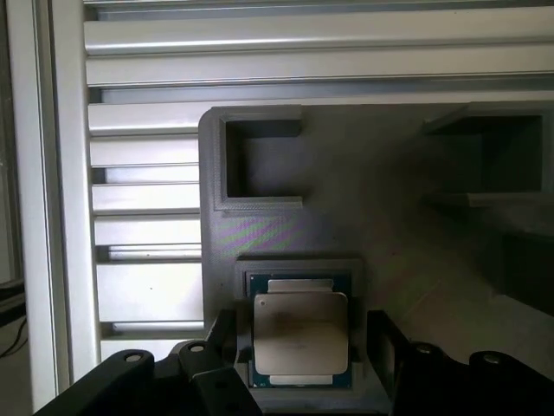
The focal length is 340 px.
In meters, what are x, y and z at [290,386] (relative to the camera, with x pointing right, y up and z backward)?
(0.006, -0.079, -0.154)

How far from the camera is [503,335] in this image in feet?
0.535

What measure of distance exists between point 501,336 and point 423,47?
144 mm

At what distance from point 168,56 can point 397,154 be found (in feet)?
0.392

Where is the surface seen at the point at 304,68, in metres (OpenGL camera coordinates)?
(0.013, 0.069, -0.163)

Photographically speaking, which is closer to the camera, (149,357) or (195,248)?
(149,357)

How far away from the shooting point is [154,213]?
0.171m

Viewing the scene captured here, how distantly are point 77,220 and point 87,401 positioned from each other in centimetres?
11.7

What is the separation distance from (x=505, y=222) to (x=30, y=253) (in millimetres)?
231

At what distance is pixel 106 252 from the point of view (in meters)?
0.173

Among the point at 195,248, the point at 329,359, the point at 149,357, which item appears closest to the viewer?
the point at 149,357

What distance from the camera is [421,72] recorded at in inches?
6.38

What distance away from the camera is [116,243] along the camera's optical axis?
17.0 cm

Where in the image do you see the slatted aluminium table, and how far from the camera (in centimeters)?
[148, 217], 16.9 centimeters

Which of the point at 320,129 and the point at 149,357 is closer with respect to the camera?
the point at 149,357

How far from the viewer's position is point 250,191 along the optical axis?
161 mm

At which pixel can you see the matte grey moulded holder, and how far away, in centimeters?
(363,199), 16.0 centimeters

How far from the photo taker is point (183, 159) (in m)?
0.166

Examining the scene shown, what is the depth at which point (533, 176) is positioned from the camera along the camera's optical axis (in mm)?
126
